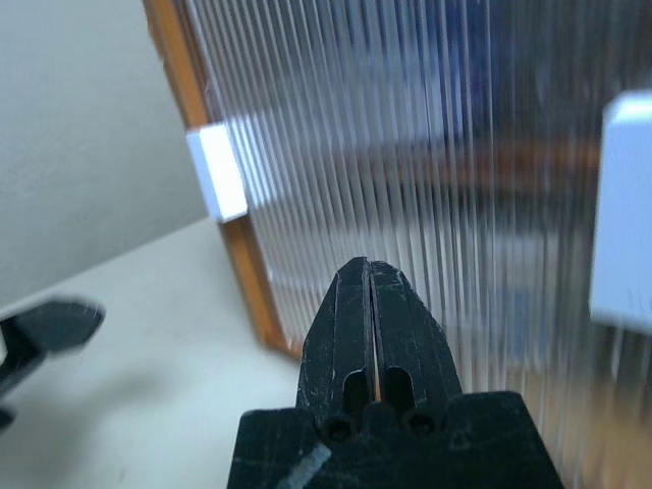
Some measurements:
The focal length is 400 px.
Of the two, pixel 259,147 and pixel 406,230, the farther is pixel 259,147.
Relative to the camera, pixel 404,388 sits at a depth of 69 mm.
Pixel 203,58 appears at a camera distance of 215 mm.
From the camera's viewpoint, the farther of pixel 310,237 and pixel 238,18 is pixel 310,237.
Pixel 316,240 appears at a camera distance of 215 mm.
Measured point to point, pixel 203,58 and pixel 406,230 are 144 mm apart.
The vector from pixel 259,147 to pixel 238,18 has a length of 60 mm.
